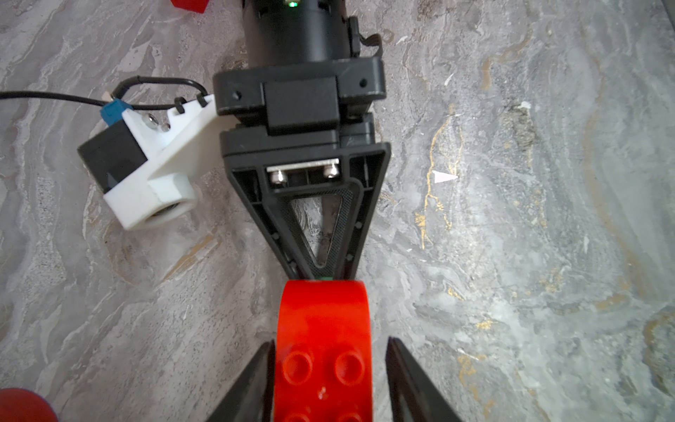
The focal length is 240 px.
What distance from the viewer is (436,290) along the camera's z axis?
0.170 m

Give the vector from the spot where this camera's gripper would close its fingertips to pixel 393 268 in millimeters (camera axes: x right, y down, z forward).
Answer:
(46, -14, 79)

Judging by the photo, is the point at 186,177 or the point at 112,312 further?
the point at 112,312

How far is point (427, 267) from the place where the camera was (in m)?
0.174

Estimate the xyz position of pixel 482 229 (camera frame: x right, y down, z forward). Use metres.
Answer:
(0.114, 0.010, 0.177)

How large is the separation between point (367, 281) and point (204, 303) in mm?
120

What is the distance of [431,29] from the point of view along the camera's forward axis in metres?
0.213

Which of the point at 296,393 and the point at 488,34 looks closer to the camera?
the point at 296,393

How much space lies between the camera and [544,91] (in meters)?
0.198

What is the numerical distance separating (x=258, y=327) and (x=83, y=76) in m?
0.263

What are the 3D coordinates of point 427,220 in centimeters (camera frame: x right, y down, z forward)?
(7.3, 0.4, 18.0)

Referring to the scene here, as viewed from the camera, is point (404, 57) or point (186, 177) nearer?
point (186, 177)

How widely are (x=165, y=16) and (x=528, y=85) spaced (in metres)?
0.333

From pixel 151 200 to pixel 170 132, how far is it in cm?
3.4

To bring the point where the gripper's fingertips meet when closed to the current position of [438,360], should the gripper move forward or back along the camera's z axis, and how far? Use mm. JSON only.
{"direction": "forward", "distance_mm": 66}

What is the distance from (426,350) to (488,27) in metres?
0.261

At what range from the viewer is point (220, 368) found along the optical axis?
0.165m

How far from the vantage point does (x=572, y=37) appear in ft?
0.680

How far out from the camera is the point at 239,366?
0.165m

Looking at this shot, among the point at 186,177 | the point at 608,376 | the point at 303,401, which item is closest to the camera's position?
the point at 303,401

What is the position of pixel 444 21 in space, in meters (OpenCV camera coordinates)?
(0.103, -0.164, 0.215)

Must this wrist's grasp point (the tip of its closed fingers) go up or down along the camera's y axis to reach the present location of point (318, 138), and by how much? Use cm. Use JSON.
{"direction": "up", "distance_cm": 7.9}

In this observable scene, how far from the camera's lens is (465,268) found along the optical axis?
0.566 feet

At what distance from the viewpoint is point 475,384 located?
15.8 cm

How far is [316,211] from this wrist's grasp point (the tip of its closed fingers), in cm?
10.4

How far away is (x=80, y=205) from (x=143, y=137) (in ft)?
0.442

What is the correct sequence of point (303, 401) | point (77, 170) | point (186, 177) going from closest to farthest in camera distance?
point (303, 401) → point (186, 177) → point (77, 170)
